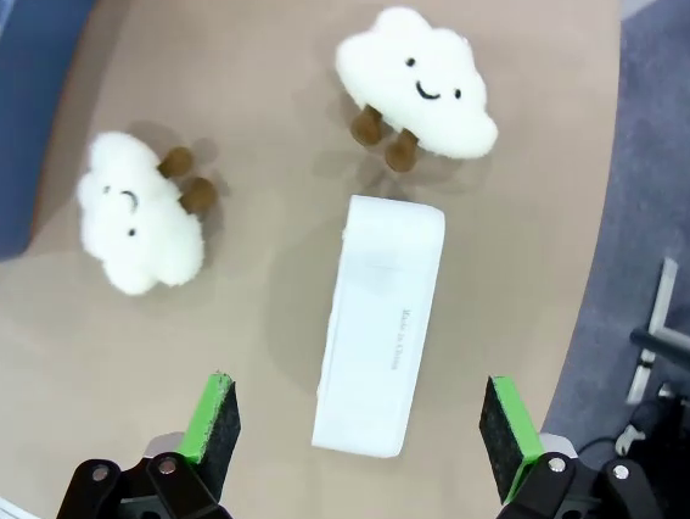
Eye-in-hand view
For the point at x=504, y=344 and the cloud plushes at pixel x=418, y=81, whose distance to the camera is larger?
point at x=504, y=344
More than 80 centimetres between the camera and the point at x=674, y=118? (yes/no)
yes
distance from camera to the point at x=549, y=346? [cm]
27.9
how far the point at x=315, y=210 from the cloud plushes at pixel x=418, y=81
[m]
0.100
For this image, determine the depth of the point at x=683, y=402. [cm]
115.3
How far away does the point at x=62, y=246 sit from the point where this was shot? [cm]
26.8
